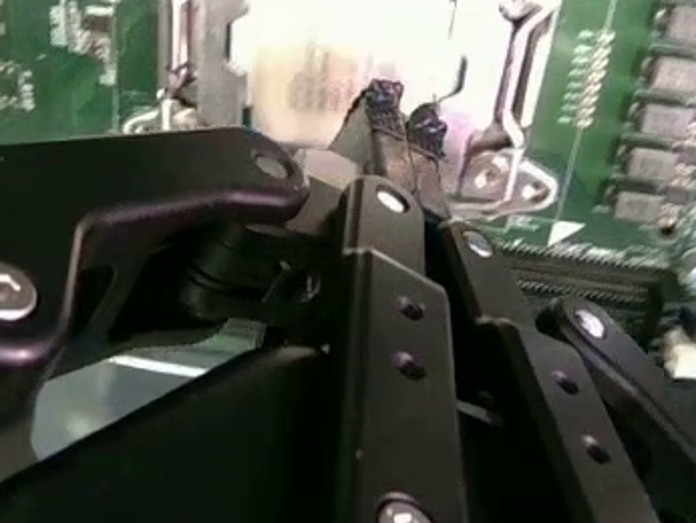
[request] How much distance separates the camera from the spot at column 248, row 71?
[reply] Approximately 170mm.
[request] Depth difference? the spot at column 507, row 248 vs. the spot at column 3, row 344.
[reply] Approximately 128mm.
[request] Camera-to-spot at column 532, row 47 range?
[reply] Approximately 164mm.
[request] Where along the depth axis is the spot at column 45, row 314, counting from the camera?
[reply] Approximately 71mm.
